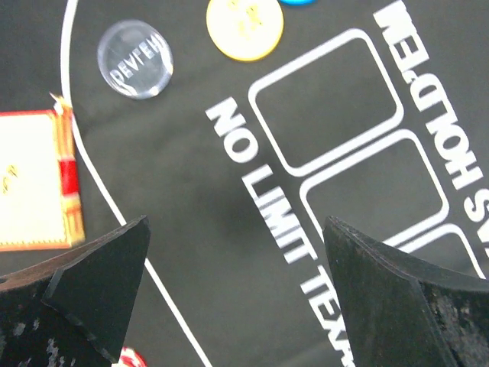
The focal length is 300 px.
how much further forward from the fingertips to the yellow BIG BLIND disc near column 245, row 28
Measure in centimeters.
Roughly 13.2 centimeters.
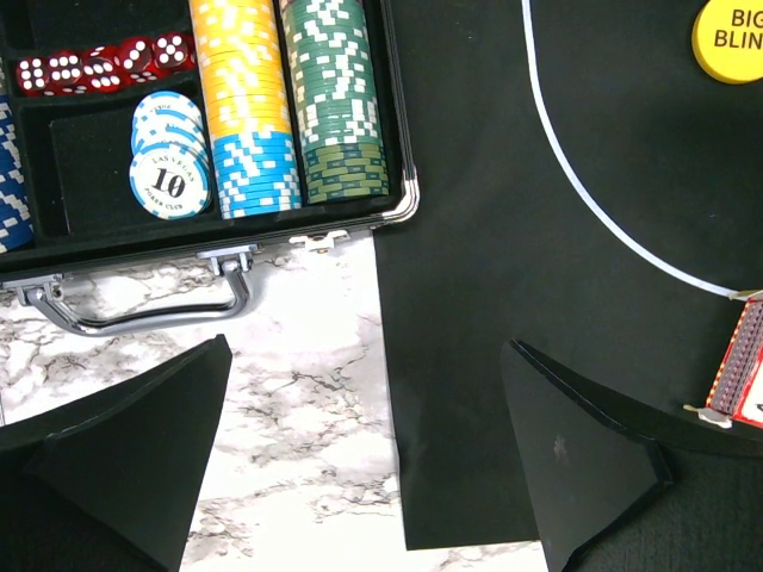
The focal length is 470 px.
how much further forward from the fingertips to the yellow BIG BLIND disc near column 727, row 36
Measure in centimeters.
Roughly 17.7 centimeters.
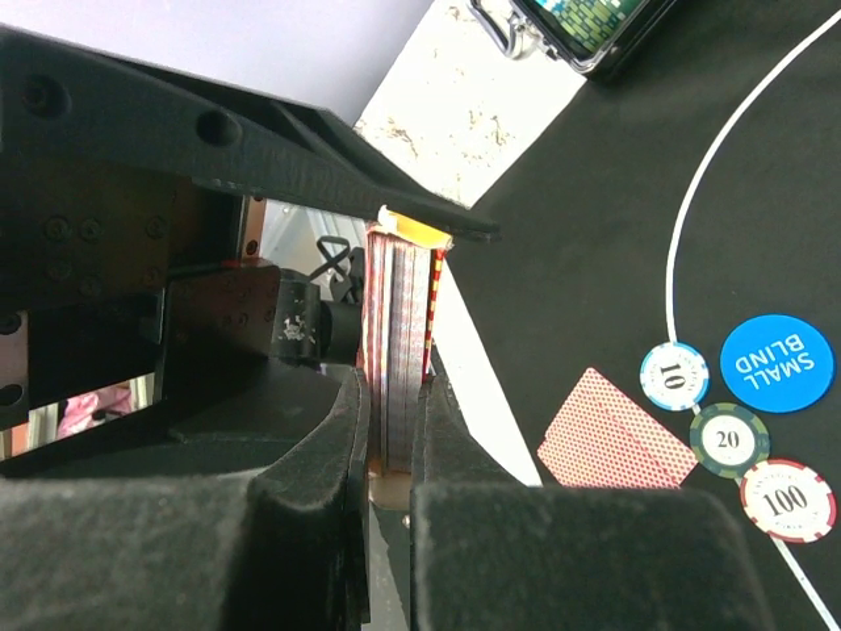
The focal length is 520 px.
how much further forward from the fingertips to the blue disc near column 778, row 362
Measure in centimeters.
Roughly 6.9 centimeters.
